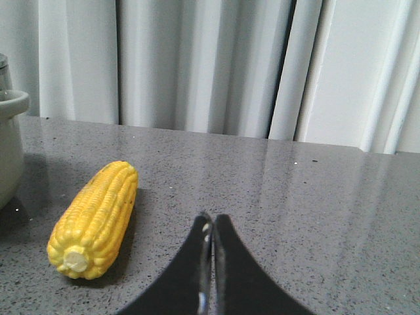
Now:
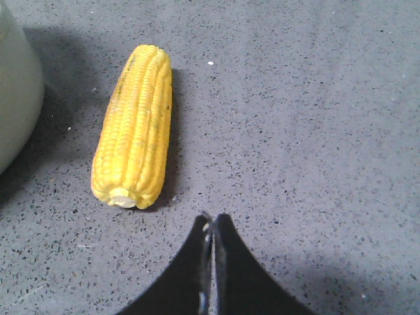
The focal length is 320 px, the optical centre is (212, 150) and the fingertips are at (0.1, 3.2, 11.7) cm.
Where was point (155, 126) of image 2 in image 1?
[118, 206]
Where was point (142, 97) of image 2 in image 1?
[112, 186]
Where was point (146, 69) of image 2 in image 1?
[118, 172]
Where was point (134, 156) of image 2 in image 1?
[97, 218]
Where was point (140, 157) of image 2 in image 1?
[102, 220]
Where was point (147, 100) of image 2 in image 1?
[116, 188]
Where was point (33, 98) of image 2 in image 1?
[8, 185]
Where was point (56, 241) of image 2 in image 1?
out of view
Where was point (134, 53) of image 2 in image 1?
[109, 164]
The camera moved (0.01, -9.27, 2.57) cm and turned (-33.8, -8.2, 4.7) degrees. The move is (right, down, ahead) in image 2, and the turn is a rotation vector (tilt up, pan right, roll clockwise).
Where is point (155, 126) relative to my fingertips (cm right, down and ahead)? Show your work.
Match in image 1: (118, 206)
Lens distortion: small
Corrected for the turn = (118, 206) rotated by (33.8, 8.2, -4.7) degrees = (159, 16)
Shift in y = 16 - 126 = -110 px
Pixels from centre = 16 - 150 = -134 px
Depth = (focal length * move down - pixels from centre * move ahead) / shift = (320 * (-9.27) - (-134) * 2.57) / (-110) = (-2966.4 - (-344.38)) / (-110) = -2622.02 / (-110) = 23.8 cm
Right of the camera = (x - centre x) * depth / focal length = (155 - 212) * 23.8 / 320 = -4.2 cm
Down from the camera = (y - centre y) * depth / focal length = (126 - 150) * 23.8 / 320 = -1.8 cm
Offset = (right, down, depth) - fingertips = (-4.2, -1.8, 23.8) - (0.1, 3.2, 11.7) = (-4.3, -5.0, 12.1) cm
Would closing now pinch that exact spot? no
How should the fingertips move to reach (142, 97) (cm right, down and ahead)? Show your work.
Match in image 1: (112, 186)
Lens distortion: small
Corrected for the turn = (112, 186) rotated by (33.8, 8.2, -4.7) degrees = (149, -6)
Shift in y = -6 - 97 = -103 px
Pixels from centre = -6 - 150 = -156 px
Depth = (focal length * move down - pixels from centre * move ahead) / shift = (320 * (-9.27) - (-156) * 2.57) / (-103) = (-2966.4 - (-400.92)) / (-103) = -2565.48 / (-103) = 24.9 cm
Right of the camera = (x - centre x) * depth / focal length = (142 - 212) * 24.9 / 320 = -5.4 cm
Down from the camera = (y - centre y) * depth / focal length = (97 - 150) * 24.9 / 320 = -4.1 cm
Offset = (right, down, depth) - fingertips = (-5.4, -4.1, 24.9) - (0.1, 3.2, 11.7) = (-5.5, -7.3, 13.2) cm
Would closing now pinch that exact spot? no
